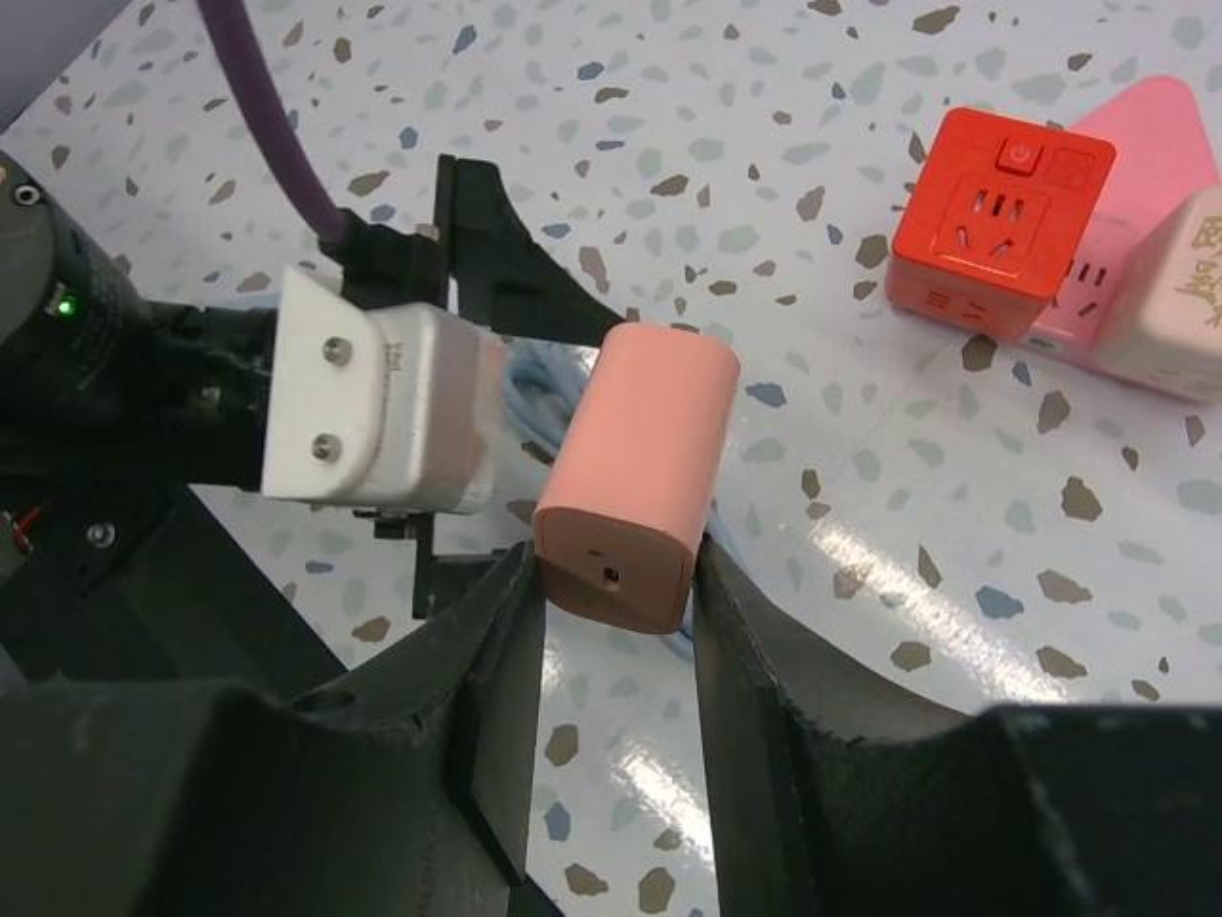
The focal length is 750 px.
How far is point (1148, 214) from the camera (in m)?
0.300
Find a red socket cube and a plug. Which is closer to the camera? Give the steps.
Red socket cube: pixel (984, 201), depth ≈ 26.5 cm
Plug: pixel (636, 469), depth ≈ 12.0 cm
Compare the depths: 12.0 < 26.5
Closer: plug
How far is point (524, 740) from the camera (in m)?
0.114
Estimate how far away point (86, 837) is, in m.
0.031
